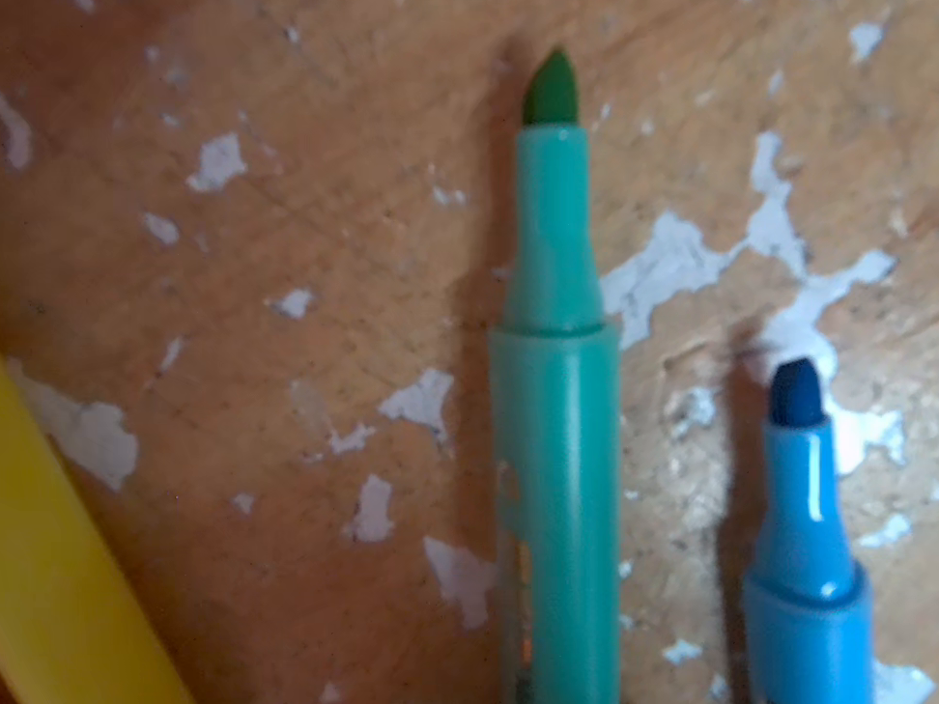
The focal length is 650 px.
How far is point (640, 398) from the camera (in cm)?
8.2
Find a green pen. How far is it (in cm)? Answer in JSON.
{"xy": [552, 343], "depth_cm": 6.9}
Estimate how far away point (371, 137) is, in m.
0.074
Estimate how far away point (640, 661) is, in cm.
9.2
